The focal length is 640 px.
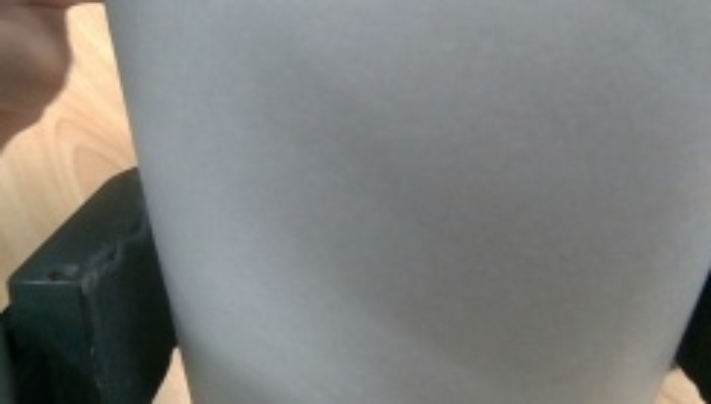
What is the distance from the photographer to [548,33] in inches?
1.64

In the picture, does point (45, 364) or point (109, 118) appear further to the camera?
point (109, 118)

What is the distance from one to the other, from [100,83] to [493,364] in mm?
362

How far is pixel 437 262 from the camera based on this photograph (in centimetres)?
5.3

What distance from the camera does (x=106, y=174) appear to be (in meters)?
0.31

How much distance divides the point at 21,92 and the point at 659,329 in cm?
13.9

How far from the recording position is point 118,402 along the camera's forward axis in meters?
0.07

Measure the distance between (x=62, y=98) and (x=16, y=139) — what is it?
4.2 centimetres

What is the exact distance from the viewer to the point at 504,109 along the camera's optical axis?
0.04 m

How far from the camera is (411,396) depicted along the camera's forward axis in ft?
0.20

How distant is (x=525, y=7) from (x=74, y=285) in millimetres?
51

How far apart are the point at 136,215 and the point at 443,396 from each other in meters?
0.04

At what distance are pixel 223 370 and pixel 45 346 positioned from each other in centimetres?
1.9

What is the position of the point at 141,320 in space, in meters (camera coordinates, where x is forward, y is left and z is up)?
(0.077, 0.025, -0.014)

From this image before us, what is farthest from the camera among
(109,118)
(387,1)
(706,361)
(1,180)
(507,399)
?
(109,118)

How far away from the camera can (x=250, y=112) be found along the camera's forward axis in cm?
4.9

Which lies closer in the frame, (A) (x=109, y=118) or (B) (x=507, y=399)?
(B) (x=507, y=399)

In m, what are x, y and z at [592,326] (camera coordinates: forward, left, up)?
(0.059, -0.022, -0.011)

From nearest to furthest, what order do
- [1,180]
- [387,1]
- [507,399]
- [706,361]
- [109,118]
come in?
[387,1] → [507,399] → [706,361] → [1,180] → [109,118]

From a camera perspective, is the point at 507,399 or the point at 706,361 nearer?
the point at 507,399

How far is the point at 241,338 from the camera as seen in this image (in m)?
0.07

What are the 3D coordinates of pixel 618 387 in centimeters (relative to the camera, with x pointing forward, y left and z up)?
(6.7, -2.7, -1.9)

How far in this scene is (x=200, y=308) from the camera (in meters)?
0.07
